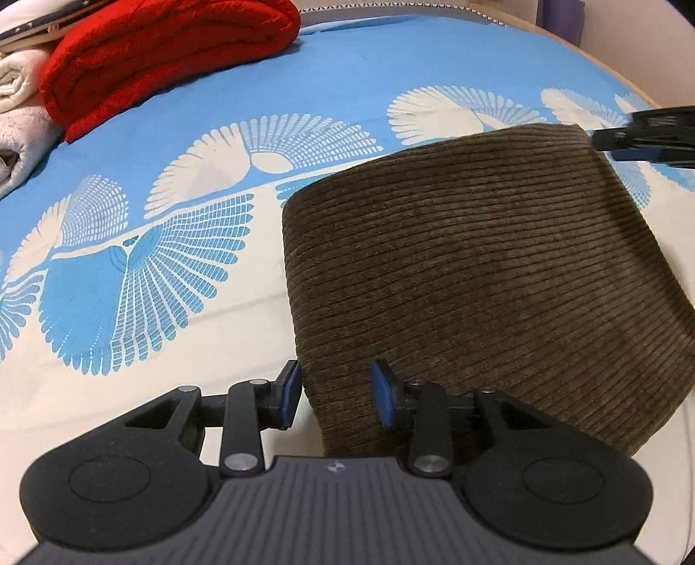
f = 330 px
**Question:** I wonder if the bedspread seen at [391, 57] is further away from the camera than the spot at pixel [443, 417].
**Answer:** yep

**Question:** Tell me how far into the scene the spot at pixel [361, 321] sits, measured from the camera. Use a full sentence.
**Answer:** The depth of the spot at pixel [361, 321] is 154 mm.

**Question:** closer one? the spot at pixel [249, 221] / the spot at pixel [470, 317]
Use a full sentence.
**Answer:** Looking at the spot at pixel [249, 221] and the spot at pixel [470, 317], what sits nearer the lens is the spot at pixel [470, 317].

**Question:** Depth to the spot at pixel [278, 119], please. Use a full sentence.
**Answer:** From where the picture was taken, the spot at pixel [278, 119] is about 384 mm away.

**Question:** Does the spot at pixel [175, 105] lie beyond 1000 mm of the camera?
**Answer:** nope

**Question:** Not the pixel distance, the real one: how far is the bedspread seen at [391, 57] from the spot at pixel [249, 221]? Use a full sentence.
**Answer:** The vector from the bedspread seen at [391, 57] to the spot at pixel [249, 221] has a length of 479 mm.

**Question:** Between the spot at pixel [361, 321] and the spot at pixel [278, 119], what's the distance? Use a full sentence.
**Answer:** The spot at pixel [278, 119] lies at a distance from the spot at pixel [361, 321] of about 347 mm.

